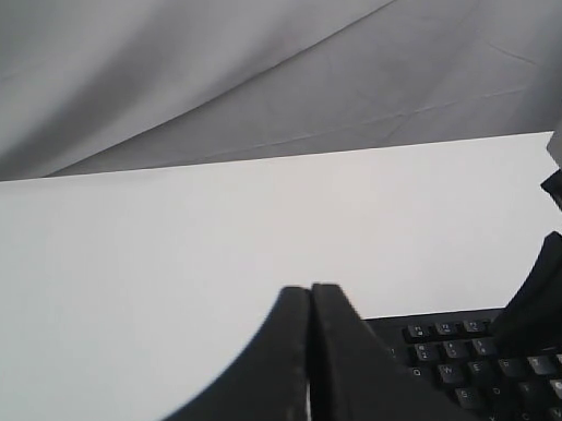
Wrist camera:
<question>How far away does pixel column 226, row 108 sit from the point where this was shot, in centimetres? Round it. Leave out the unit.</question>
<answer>102</answer>
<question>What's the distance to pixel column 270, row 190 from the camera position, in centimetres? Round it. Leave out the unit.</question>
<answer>57</answer>
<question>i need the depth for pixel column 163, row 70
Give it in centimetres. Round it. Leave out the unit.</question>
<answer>95</answer>
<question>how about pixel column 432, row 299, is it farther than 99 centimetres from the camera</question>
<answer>No</answer>
